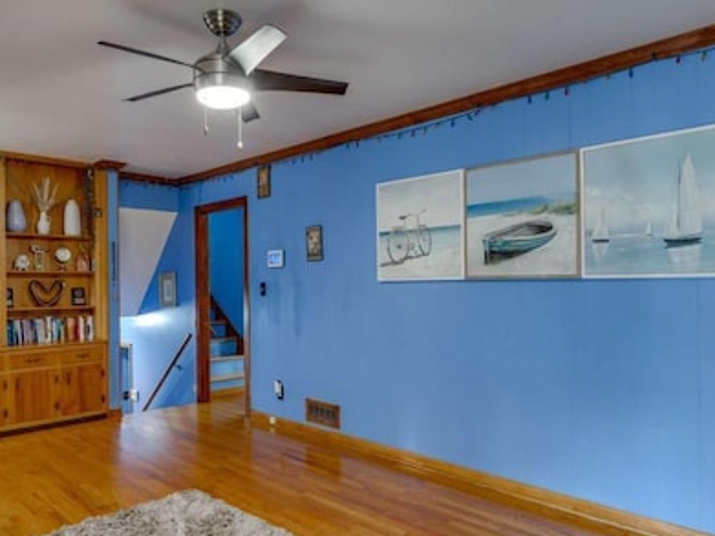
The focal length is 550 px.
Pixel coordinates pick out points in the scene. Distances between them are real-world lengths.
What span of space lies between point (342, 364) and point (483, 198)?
1.74 m

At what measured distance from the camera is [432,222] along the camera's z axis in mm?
3990

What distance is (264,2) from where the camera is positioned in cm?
239

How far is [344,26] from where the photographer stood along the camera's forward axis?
105 inches

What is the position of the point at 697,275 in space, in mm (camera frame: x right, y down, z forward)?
(1649, 46, 2960)

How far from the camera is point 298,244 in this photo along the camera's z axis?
4.90 meters

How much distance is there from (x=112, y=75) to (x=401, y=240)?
2.22 meters

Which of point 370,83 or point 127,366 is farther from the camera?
point 127,366

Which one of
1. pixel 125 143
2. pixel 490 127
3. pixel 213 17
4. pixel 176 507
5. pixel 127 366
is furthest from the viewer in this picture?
pixel 127 366

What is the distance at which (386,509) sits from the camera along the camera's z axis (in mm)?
3211

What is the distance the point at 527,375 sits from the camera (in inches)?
138

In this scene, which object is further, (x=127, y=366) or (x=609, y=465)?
(x=127, y=366)

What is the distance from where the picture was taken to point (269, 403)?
513 centimetres

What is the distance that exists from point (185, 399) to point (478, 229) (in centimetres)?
477

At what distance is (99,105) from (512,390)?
324cm

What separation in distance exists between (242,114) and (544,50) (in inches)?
63.7

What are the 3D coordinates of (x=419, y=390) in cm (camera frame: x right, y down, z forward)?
(43, 89, 402)

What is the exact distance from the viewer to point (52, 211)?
5.14 m

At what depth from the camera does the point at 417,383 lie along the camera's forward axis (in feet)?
13.2

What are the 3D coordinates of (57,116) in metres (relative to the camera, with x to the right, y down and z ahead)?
(-2.12, -1.07, 3.71)

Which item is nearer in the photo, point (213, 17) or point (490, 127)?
point (213, 17)

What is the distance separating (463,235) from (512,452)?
1425 millimetres

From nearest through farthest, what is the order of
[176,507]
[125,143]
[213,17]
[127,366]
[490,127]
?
[213,17] → [176,507] → [490,127] → [125,143] → [127,366]
